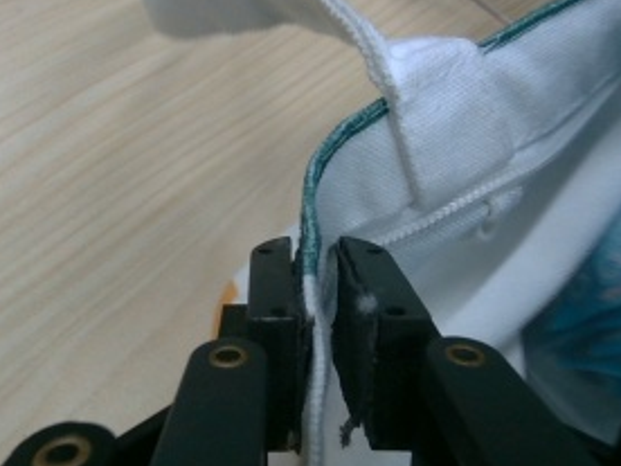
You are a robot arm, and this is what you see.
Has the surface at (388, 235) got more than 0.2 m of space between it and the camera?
No
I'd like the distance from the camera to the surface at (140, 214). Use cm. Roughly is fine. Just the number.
19
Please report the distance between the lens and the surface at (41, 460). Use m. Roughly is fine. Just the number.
0.05
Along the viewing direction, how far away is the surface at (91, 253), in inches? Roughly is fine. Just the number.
7
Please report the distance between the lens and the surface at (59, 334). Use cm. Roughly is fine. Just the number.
17
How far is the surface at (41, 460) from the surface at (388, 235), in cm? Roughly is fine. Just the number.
9
